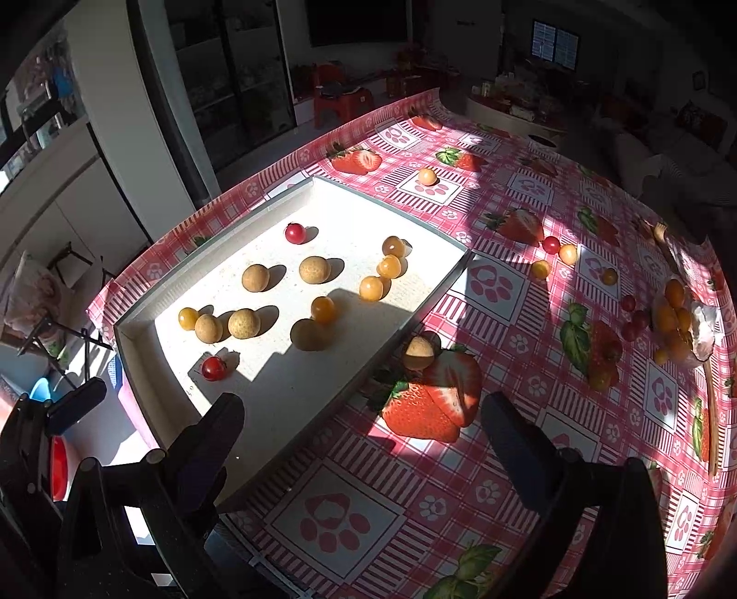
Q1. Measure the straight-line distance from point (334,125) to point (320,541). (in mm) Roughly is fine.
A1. 2400

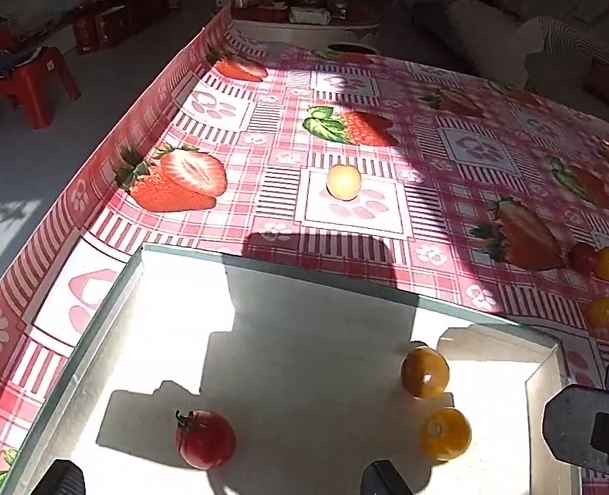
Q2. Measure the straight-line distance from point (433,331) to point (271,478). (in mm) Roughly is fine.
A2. 97

